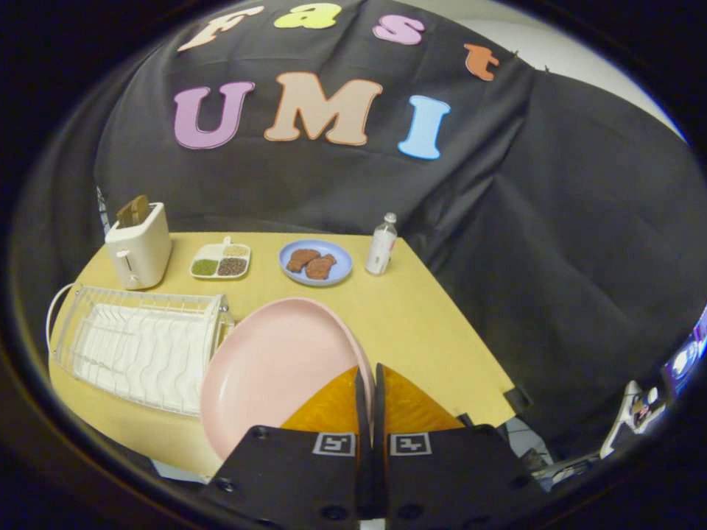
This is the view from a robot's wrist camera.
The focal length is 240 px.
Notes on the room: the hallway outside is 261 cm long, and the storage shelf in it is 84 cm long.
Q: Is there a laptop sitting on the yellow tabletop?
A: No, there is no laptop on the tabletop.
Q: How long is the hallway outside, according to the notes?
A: 261 cm long
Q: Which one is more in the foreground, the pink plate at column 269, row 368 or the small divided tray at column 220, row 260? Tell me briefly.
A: The pink plate, it seems.
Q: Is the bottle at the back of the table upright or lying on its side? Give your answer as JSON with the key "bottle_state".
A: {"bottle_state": "upright"}
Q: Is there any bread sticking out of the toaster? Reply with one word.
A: Yes
